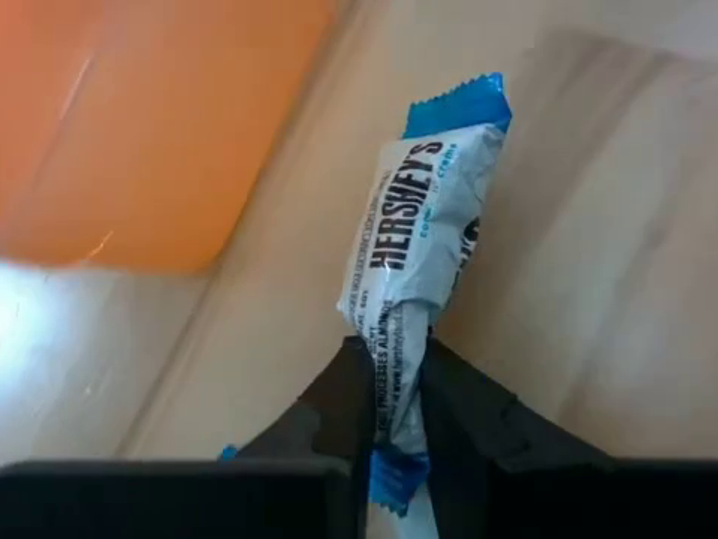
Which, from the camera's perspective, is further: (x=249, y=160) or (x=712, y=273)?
(x=249, y=160)

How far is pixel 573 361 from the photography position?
0.115 meters

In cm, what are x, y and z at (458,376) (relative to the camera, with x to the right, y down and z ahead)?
(1.7, 1.9, 8.5)

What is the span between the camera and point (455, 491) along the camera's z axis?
0.248 ft

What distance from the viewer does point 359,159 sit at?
0.140m

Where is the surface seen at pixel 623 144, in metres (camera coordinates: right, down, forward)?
(0.065, -0.031, 0.121)

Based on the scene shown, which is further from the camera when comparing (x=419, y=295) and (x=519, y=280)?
(x=519, y=280)

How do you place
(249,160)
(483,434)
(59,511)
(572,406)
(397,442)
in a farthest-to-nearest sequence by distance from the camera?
(249,160) → (572,406) → (397,442) → (483,434) → (59,511)

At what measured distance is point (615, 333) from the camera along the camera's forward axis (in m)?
0.114

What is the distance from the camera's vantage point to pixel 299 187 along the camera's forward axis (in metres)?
0.144

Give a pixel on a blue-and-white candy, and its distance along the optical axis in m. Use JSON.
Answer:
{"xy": [418, 229], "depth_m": 0.098}

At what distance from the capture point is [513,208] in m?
0.126

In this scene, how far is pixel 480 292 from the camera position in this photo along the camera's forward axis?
124mm

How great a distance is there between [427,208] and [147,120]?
11.7 cm

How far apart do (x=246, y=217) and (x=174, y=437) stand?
6.8 centimetres

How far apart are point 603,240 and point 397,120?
6.4cm

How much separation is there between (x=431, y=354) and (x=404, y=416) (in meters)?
0.013

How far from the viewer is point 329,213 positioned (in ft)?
0.458
